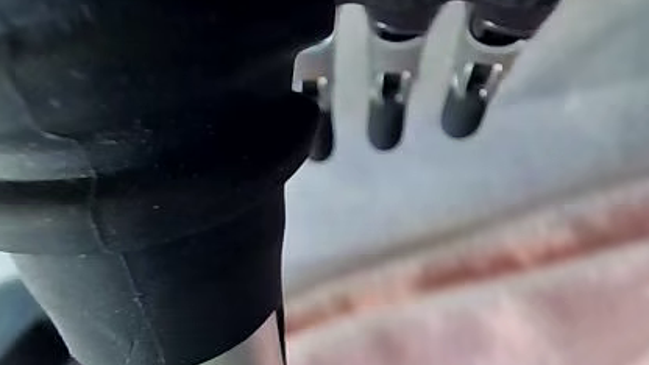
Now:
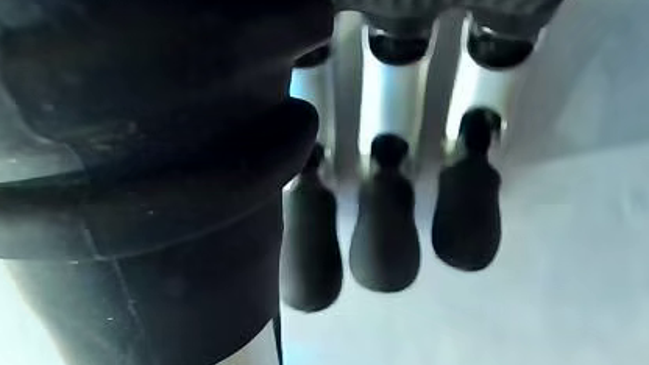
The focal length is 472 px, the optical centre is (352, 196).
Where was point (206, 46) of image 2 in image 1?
on the gripper
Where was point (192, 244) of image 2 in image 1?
on the gripper
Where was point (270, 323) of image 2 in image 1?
on the gripper
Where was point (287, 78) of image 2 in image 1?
on the gripper
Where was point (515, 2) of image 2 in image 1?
on the gripper
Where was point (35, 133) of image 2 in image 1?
on the gripper
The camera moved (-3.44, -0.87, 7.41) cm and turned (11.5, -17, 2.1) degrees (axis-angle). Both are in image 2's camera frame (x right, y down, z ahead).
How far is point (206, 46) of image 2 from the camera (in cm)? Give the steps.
In image 1: it moves with the camera, so can't triangulate
Depth ~ 4.9 cm
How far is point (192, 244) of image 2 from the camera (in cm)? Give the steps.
In image 1: it moves with the camera, so can't triangulate
Depth ~ 6.0 cm
